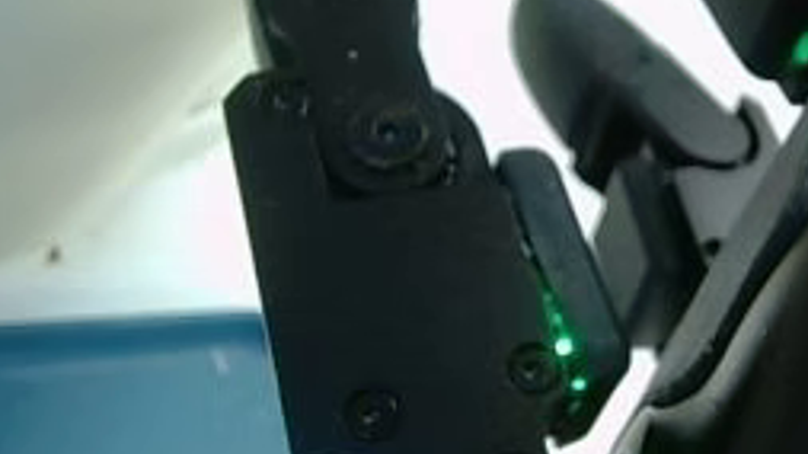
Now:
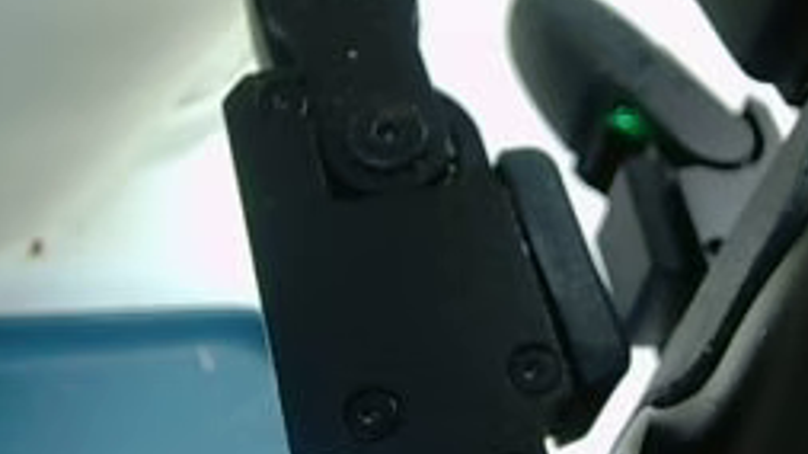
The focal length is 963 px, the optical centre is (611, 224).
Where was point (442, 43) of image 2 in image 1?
[439, 44]
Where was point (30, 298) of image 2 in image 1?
[48, 305]
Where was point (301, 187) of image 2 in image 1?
on the gripper
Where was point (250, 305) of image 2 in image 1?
[254, 306]
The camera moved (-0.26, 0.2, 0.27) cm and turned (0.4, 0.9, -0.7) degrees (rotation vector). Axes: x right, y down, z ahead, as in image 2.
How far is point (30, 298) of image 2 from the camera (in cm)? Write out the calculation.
Same point in image 1: (48, 305)
Lens distortion: small
Without the rotation = (48, 305) rotated by (-0.4, -0.9, 0.7) degrees = (26, 306)
Parallax in y = 306 - 298 = 8 px, too small to triangulate
Depth by eye ≈ 22.8 cm
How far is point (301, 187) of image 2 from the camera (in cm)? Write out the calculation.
Same point in image 1: it moves with the camera, so can't triangulate
Depth by eye ≈ 7.9 cm
